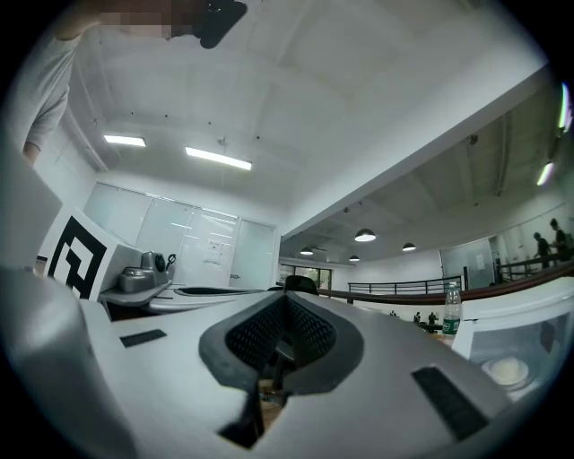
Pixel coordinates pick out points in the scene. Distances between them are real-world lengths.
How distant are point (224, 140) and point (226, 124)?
996mm

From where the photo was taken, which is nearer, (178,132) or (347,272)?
(178,132)

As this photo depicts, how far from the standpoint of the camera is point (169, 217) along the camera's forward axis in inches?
100.03

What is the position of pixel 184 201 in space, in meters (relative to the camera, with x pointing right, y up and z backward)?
(-2.519, 0.666, -2.800)

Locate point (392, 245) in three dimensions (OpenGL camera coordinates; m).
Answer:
(4.844, -0.775, -5.279)

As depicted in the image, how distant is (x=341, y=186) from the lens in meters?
1.808

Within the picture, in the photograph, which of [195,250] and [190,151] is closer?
[190,151]

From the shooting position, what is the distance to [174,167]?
9.592ft

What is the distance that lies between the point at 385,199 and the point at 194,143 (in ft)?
17.784

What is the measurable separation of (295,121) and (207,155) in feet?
5.644

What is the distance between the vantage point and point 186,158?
9.548ft

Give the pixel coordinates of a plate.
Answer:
[508, 370]

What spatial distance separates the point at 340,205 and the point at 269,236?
2.008 metres

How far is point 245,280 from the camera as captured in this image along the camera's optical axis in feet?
9.090

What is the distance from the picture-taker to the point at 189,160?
298.8cm

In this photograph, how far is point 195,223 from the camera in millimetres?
2766

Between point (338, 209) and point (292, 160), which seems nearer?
point (338, 209)

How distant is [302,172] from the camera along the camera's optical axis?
3123 millimetres
